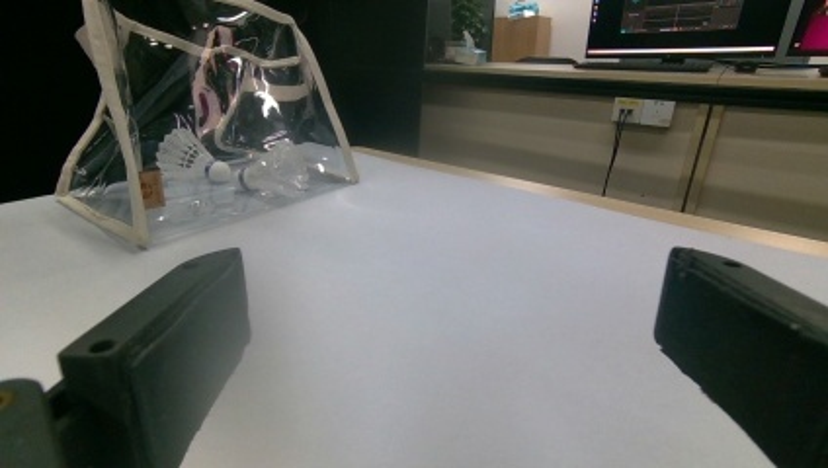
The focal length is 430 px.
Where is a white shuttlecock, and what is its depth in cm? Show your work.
Position in the image: (188, 160)
Opposite edges: (193, 178), (196, 137)
Apparent size = √((196 - 193)² + (178 - 137)²) = 41 px
Actual size ≈ 3.7 cm
Distance = focal length × actual size / apparent size = 430 × 3.7 / 41 = 38.8 cm
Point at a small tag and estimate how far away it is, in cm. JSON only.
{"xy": [151, 176], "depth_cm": 34.3}
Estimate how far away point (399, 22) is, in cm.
110.9
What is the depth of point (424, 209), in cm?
43.3
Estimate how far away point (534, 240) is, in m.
0.36
